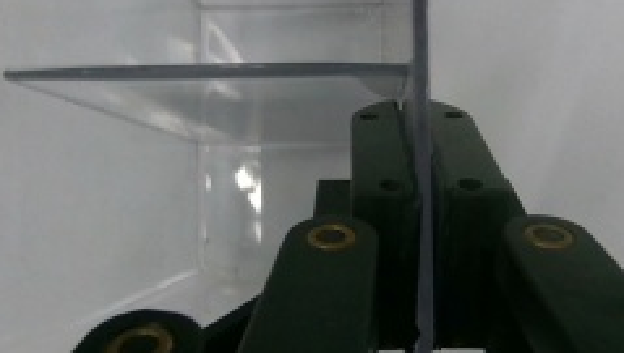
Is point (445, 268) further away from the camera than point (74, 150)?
No

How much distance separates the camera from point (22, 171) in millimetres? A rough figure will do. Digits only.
113

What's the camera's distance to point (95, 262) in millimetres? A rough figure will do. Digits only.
141

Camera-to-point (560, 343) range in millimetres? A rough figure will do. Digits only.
59

